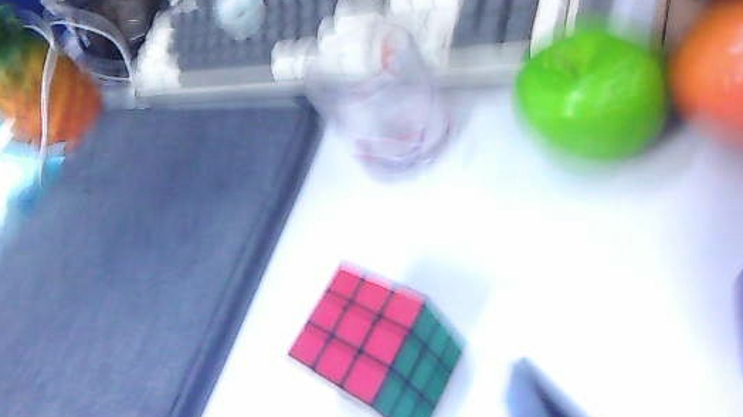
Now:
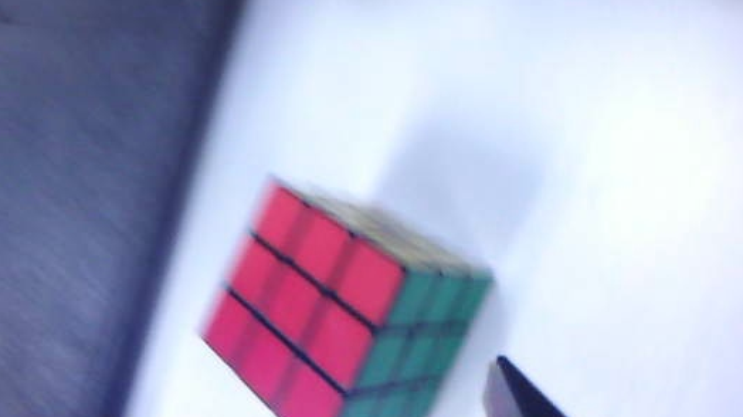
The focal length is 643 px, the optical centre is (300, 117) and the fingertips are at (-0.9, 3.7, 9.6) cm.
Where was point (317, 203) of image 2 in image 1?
[369, 278]
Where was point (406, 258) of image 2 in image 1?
[422, 304]
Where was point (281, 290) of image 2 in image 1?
[346, 320]
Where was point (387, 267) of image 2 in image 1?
[413, 303]
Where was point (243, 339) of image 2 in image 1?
[319, 350]
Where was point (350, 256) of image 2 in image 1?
[390, 301]
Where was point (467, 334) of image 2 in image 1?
[447, 382]
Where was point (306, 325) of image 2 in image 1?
[365, 335]
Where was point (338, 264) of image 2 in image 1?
[383, 305]
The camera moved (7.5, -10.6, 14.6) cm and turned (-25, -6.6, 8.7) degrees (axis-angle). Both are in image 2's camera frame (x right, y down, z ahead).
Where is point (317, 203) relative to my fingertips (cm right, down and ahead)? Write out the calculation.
Match in image 1: (369, 278)
Lens distortion: small
Corrected for the turn = (369, 278) rotated by (25, 6.6, -8.7) degrees = (447, -25)
Shift in y = -25 − 203 = -228 px
Pixels from centre = -25 − 117 = -142 px
Depth = (focal length × move down − pixels from centre × move ahead) / shift = (643 × (-10.6) − (-142) × 14.6) / (-228) = (-6815.8 − (-2073.2)) / (-228) = -4742.6 / (-228) = 20.8 cm
Right of the camera = (x − centre x) × depth / focal length = (317 − 300) × 20.8 / 643 = 0.5 cm
Down from the camera = (y − centre y) × depth / focal length = (203 − 117) × 20.8 / 643 = 2.8 cm
From the fingertips = (right, down, depth) − fingertips = (0.5, 2.8, 20.8) − (-0.9, 3.7, 9.6) = (1.4, -0.9, 11.2) cm
Would the fingertips close on that exact spot? no
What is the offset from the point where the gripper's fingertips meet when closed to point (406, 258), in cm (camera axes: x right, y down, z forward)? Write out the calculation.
Match in image 1: (422, 304)
Lens distortion: small
Corrected for the turn = (422, 304) rotated by (25, 6.6, -8.7) degrees = (504, -7)
Shift in y = -7 − 258 = -265 px
Pixels from centre = -7 − 117 = -124 px
Depth = (focal length × move down − pixels from centre × move ahead) / shift = (643 × (-10.6) − (-124) × 14.6) / (-265) = (-6815.8 − (-1810.4)) / (-265) = -5005.4 / (-265) = 18.9 cm
Right of the camera = (x − centre x) × depth / focal length = (406 − 300) × 18.9 / 643 = 3.1 cm
Down from the camera = (y − centre y) × depth / focal length = (258 − 117) × 18.9 / 643 = 4.1 cm
From the fingertips = (right, down, depth) − fingertips = (3.1, 4.1, 18.9) − (-0.9, 3.7, 9.6) = (4.0, 0.4, 9.3) cm
Would the fingertips close on that exact spot? no
